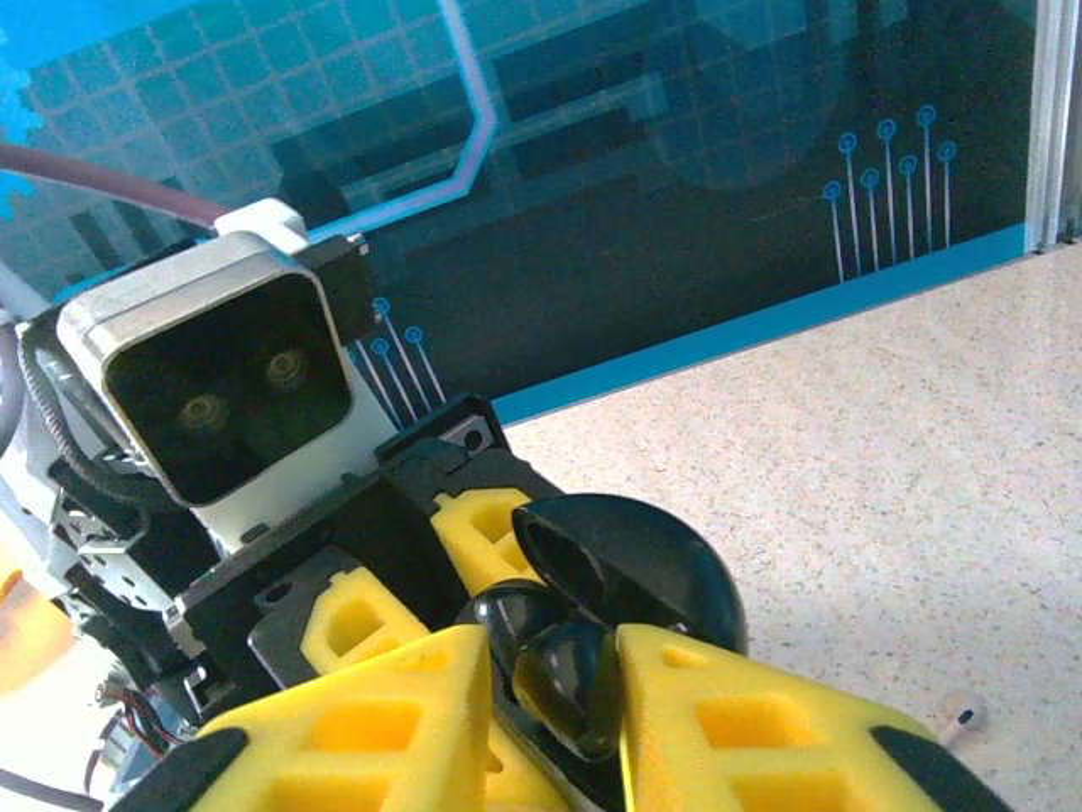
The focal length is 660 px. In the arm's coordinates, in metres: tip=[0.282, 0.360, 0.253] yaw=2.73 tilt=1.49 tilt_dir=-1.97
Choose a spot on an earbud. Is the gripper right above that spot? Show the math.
Earbud: pixel (967, 711)
Spot straight below the gripper: (553, 658)
Gap right in the image ≈ 0.126 m
Gap up in the image ≈ 0.119 m, ignoring height (the point only appears below the landing spot because of the viewpoint)
Image right, in the arm's axes = (cos(yaw), sin(yaw)) = (cos(2.73), sin(2.73)) = (-0.916, 0.400)
Image up, in the arm's axes = (-sin(yaw), cos(yaw)) = (-0.400, -0.916)
Move = gap right * image right + gap up * image up = 0.126 * (-0.916, 0.400) + 0.119 * (-0.400, -0.916) = (-0.163, -0.059) m
Goal = tip + move = (0.282, 0.360) + (-0.163, -0.059) = (0.119, 0.301) m
Length of the move = sqrt((-0.163)^2 + (-0.059)^2) = 0.173 m
Lined up (within 0.02 m)? 0.173 >= 0.02, so no
